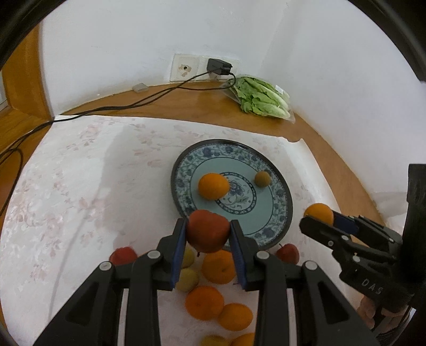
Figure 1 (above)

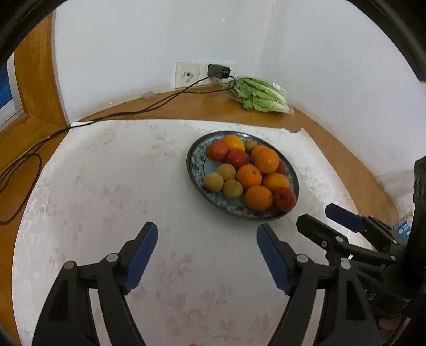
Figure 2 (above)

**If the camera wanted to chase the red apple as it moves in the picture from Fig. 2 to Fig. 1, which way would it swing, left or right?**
Left

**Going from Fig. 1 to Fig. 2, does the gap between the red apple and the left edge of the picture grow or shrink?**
Grow

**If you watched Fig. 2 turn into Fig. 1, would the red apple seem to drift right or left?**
Left

